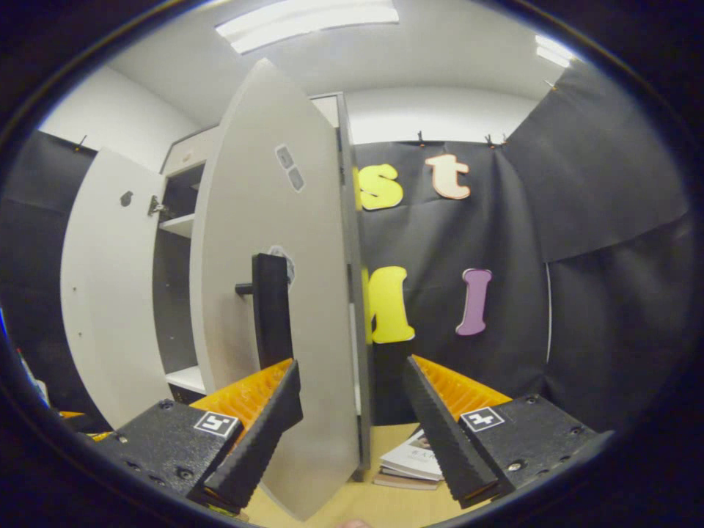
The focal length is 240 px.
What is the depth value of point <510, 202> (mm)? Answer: 804 millimetres.
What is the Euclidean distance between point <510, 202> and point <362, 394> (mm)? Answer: 973 millimetres.
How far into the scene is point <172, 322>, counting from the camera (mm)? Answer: 466 millimetres.
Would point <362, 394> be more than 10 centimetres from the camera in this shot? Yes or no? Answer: Yes.
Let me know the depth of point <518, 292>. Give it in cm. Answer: 74.1 centimetres.
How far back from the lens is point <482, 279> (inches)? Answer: 30.7 inches.
